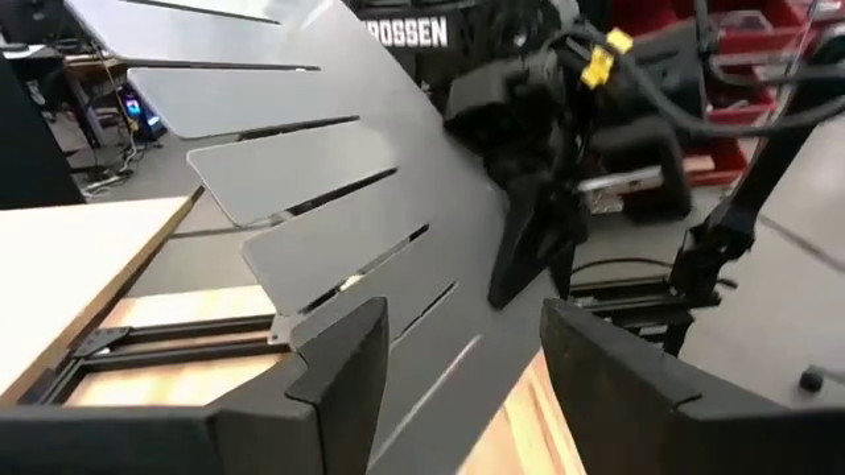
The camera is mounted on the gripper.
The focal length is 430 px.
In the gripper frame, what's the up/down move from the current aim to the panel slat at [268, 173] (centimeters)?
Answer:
Aligning the fingers with the panel slat at [268, 173], as seen in the wrist camera, takes a vertical move of 2.5 centimeters up.
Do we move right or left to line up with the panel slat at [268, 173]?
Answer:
Horizontally, the panel slat at [268, 173] is offset from the gripper to the left.
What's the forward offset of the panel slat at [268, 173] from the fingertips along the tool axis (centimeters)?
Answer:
The approach depth from the fingertips to the panel slat at [268, 173] is about 6.2 centimeters.
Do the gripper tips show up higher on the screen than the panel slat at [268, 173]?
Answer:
No.
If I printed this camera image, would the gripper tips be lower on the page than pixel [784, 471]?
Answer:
No.
